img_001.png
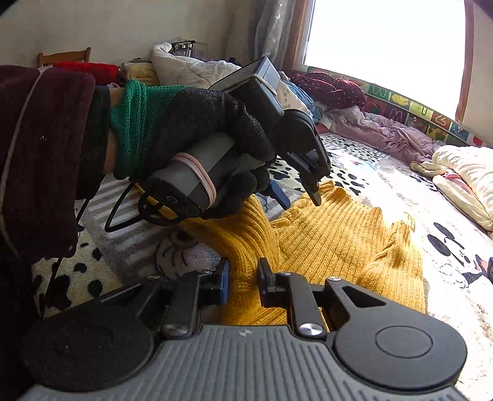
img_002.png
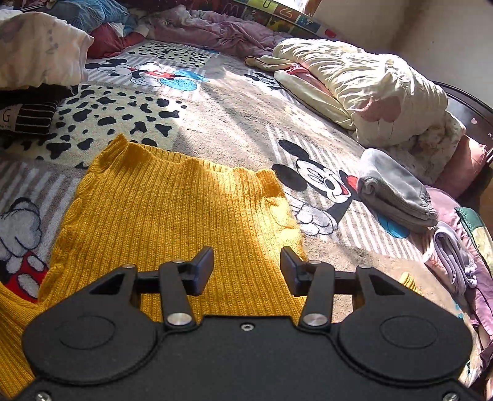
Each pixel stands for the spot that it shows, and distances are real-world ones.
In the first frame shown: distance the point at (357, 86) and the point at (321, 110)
31.9 cm
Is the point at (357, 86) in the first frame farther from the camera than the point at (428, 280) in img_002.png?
yes
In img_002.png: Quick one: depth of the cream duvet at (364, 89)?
63.7 cm
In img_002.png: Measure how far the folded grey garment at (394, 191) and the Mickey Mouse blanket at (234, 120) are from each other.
37.4 cm
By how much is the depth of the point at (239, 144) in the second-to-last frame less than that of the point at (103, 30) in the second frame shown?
32.8 cm
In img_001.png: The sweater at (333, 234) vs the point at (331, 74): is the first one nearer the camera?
yes
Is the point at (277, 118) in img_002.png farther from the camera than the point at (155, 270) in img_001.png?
yes
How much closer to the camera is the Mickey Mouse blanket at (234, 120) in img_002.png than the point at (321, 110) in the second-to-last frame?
69.1 cm
